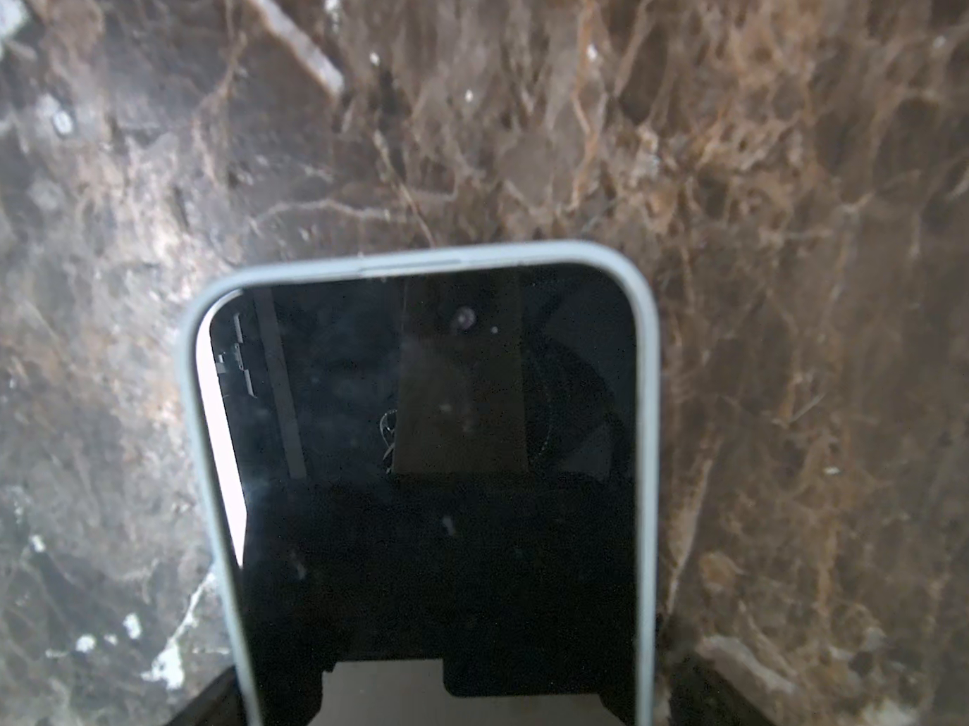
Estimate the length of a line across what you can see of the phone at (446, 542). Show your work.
Physical span ~ 8.5 cm
Edge pixels: (211, 542), (655, 542)
Span in the image = 655 - 211 = 444 px
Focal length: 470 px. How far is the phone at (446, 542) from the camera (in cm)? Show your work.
Distance from the camera = focal length * physical span / span in the image = 470 * 8.5 / 444 = 9.0 cm
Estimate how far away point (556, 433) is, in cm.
8.7
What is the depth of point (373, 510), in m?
0.09
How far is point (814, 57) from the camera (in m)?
0.08
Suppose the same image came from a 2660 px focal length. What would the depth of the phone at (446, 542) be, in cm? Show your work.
Distance from the camera = focal length * physical span / span in the image = 2660 * 8.5 / 444 = 50.9 cm
